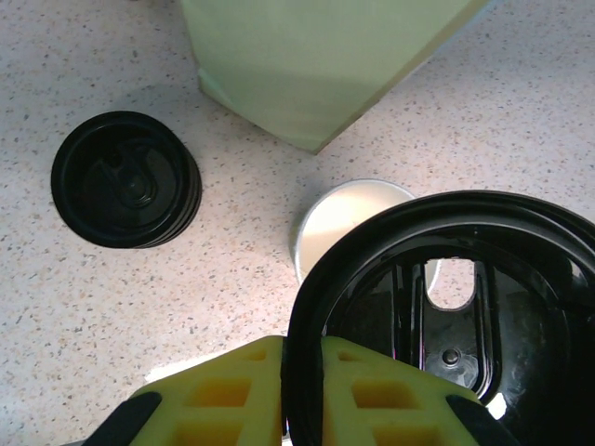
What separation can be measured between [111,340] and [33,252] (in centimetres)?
9.1

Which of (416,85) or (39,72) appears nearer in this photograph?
(39,72)

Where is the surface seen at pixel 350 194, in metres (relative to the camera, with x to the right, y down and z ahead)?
(0.031, -0.016, 0.211)

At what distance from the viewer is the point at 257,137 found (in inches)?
11.96

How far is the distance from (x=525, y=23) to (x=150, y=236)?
1.284 feet

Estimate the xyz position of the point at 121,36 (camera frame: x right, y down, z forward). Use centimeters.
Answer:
(-14.0, -14.7, 28.4)

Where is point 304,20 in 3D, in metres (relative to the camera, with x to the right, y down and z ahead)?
(0.003, -0.073, 0.130)

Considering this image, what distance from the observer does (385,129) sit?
324 mm

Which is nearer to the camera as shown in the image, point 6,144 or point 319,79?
point 319,79

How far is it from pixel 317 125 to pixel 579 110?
30.6cm

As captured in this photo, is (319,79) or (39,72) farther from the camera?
(39,72)

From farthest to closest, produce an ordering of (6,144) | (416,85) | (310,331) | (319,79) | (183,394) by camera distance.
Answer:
(416,85) > (6,144) > (319,79) > (310,331) > (183,394)

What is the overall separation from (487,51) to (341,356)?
1.203 feet

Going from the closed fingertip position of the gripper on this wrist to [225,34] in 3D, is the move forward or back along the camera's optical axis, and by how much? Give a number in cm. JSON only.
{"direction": "forward", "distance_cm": 7.2}

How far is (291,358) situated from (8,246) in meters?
0.289

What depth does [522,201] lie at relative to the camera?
0.085 meters

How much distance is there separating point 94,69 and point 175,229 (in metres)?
0.150

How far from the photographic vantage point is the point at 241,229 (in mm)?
303

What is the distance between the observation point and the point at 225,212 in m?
0.301

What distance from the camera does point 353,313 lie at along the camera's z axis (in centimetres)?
10.6

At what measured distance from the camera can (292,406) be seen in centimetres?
8.4

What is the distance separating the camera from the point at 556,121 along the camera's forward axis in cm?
35.4

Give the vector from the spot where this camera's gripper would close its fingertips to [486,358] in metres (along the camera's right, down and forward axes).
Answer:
(0.053, 0.005, 0.011)

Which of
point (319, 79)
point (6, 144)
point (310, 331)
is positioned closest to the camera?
point (310, 331)

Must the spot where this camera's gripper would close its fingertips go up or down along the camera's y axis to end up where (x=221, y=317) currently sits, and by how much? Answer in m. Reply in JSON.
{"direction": "down", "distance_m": 0.045}

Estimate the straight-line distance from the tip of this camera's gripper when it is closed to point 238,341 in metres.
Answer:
0.227

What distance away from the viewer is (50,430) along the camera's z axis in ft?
0.920
